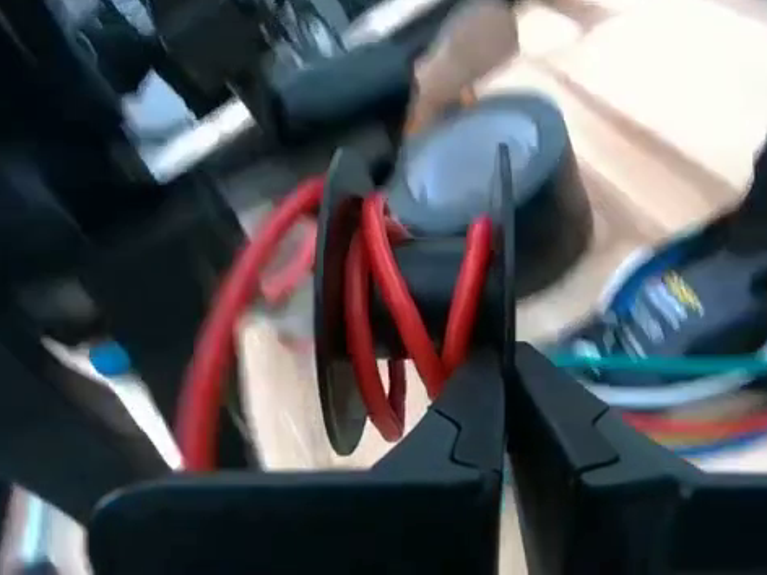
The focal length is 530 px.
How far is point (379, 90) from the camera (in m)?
0.122
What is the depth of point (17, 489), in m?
0.383
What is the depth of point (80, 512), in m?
0.097
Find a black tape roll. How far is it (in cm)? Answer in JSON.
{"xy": [444, 190], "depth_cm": 28.4}
